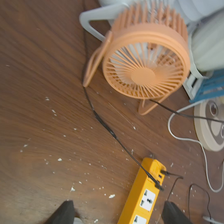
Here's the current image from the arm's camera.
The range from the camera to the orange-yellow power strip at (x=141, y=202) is 26.2 centimetres.
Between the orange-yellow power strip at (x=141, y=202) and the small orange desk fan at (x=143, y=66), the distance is 23.7 centimetres.
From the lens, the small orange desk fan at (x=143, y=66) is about 21.0 centimetres away.
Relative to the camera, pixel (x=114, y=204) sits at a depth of 27.2 centimetres.
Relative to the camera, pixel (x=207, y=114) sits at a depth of 41.1 centimetres.
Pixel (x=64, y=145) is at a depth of 23.7 centimetres.
